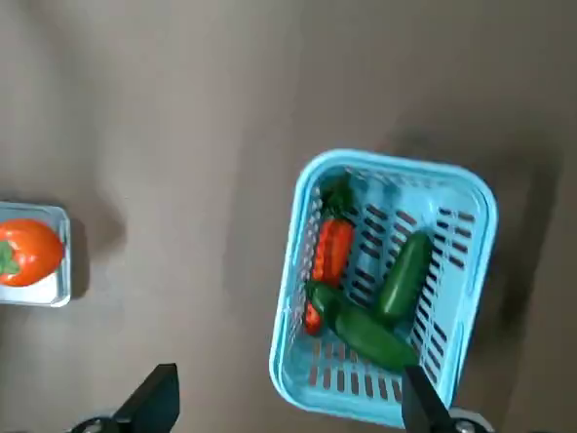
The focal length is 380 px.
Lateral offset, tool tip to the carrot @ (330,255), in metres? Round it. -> Right: 0.03 m
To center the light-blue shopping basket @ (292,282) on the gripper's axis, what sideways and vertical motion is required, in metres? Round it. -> Left: 0.01 m; down: 0.02 m
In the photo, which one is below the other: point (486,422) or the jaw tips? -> Point (486,422)
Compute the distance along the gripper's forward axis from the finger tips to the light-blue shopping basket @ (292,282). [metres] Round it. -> 0.24 m
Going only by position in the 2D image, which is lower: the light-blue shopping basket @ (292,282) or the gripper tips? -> The gripper tips
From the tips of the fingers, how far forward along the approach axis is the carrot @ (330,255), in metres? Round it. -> 0.34 m
